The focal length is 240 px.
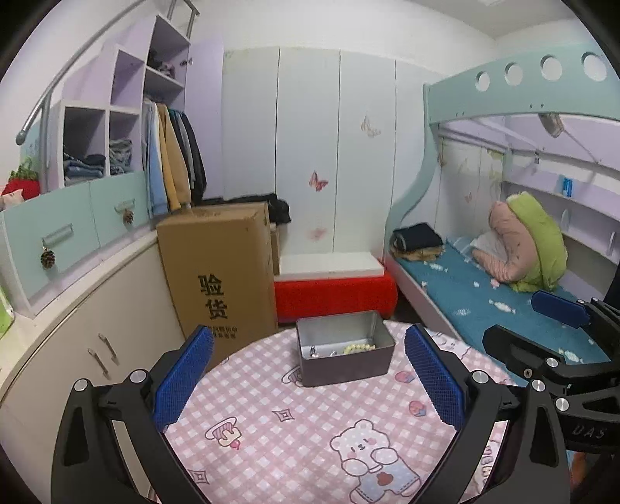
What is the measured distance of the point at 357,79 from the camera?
1.244m

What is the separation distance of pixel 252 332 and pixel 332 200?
99.2 cm

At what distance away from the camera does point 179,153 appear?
97.5 cm

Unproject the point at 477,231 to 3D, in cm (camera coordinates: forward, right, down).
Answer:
(171.0, 143.4, -24.5)

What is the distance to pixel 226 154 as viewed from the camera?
1.381 meters

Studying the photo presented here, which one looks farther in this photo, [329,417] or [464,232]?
[464,232]

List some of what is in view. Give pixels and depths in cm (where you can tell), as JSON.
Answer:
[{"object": "blue cover", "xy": [484, 295], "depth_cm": 103.8}, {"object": "pale bead bracelet", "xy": [359, 348]}, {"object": "tall cardboard box", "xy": [221, 271], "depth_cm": 91.2}, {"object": "pink checked cloth", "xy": [279, 423], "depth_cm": 27.4}, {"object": "red bench", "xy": [335, 295], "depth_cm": 142.2}, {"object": "grey metal tin", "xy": [345, 361], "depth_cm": 32.1}]

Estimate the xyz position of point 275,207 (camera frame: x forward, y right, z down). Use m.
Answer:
(1.294, -0.200, -0.288)

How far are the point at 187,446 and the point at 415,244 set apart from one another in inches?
59.60

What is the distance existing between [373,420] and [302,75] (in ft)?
5.607

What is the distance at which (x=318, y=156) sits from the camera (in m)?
1.449

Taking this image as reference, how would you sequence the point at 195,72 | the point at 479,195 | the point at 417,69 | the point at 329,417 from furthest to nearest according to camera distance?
the point at 479,195
the point at 417,69
the point at 195,72
the point at 329,417

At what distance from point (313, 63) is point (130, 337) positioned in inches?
70.04

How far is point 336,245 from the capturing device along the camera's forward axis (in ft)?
5.587

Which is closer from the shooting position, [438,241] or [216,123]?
[216,123]

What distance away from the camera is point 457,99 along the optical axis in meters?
0.962

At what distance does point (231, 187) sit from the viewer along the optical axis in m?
1.471

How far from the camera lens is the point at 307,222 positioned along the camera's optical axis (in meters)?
1.619
